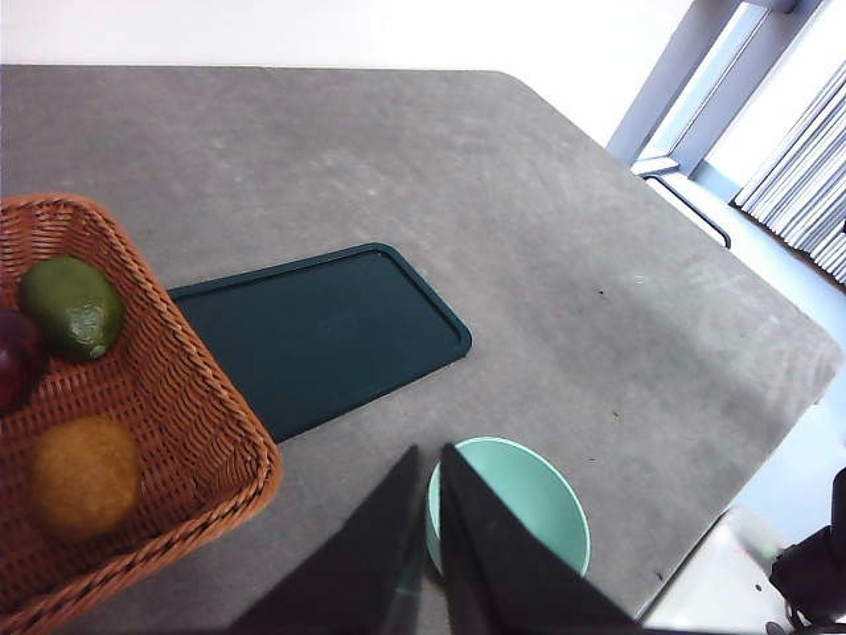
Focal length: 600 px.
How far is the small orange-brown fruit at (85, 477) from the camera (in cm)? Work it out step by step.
True size ≈ 6.9 cm
Endpoints: (85, 417), (85, 540)
Size in pixels = 540 − 417 = 123 px
Depth = focal length × true size / size in pixels = 600 × 6.9 / 123 = 33.7 cm
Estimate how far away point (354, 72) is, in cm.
93.1
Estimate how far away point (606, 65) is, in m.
1.459
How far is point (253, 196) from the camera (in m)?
0.631
